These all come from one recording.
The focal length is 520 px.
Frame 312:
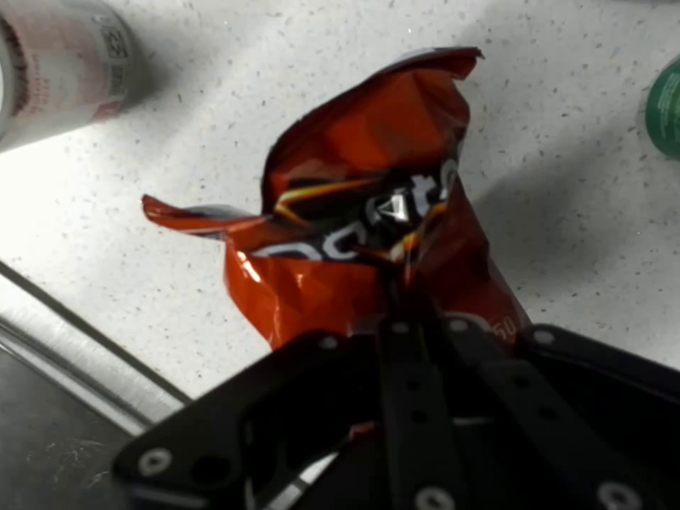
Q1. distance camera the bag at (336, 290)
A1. About 145 millimeters.

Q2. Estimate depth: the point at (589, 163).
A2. About 256 millimeters.

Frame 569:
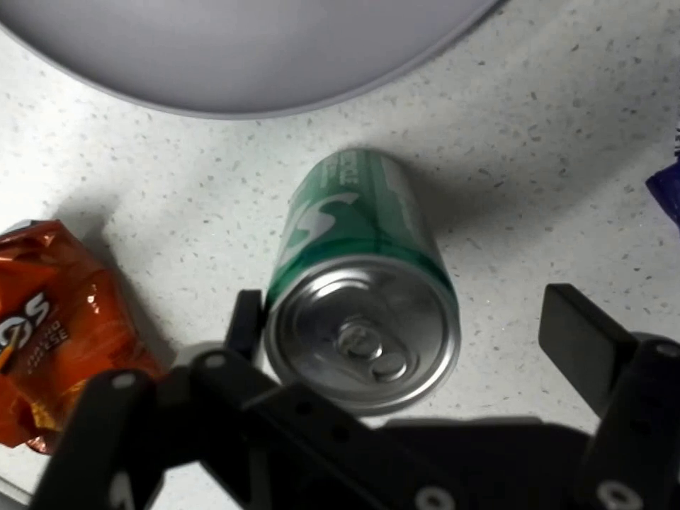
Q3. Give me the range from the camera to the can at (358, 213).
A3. About 157 millimeters.

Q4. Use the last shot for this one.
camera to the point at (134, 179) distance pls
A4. About 236 millimeters.

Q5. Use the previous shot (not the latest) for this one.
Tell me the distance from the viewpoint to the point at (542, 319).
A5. About 287 millimeters.

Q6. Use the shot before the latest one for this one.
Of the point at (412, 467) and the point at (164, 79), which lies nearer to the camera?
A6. The point at (412, 467).

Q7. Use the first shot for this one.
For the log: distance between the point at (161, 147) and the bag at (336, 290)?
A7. About 146 millimeters.

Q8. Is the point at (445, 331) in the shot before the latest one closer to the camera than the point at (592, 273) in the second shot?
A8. Yep.

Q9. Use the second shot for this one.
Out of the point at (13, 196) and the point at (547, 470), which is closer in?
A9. The point at (547, 470).

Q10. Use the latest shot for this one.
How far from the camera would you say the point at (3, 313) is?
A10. About 209 millimeters.

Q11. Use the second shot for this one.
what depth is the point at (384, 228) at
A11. About 148 millimeters.

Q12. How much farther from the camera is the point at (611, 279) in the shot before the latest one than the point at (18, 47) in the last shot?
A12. 68 millimeters.

